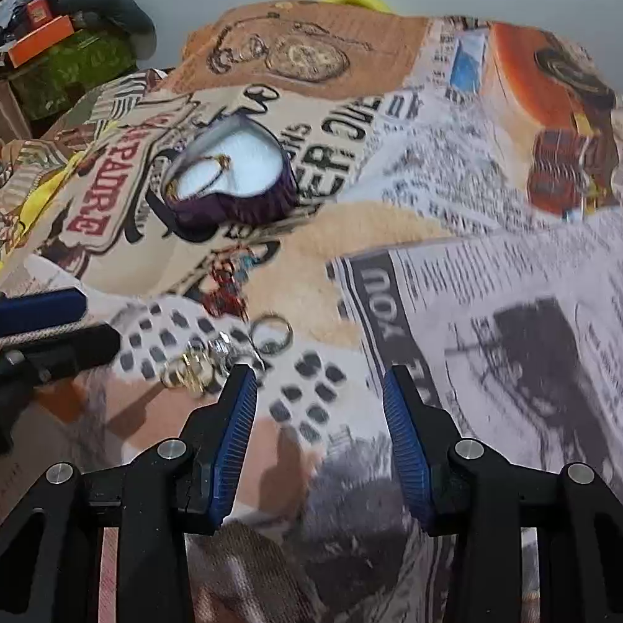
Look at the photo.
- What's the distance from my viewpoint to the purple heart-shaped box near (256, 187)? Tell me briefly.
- 0.269 metres from the camera.
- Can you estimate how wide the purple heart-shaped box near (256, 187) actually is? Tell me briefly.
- Something like 0.100 metres.
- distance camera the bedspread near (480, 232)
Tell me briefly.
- Around 0.245 metres.
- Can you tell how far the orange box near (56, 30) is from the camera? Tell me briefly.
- It's about 0.989 metres away.
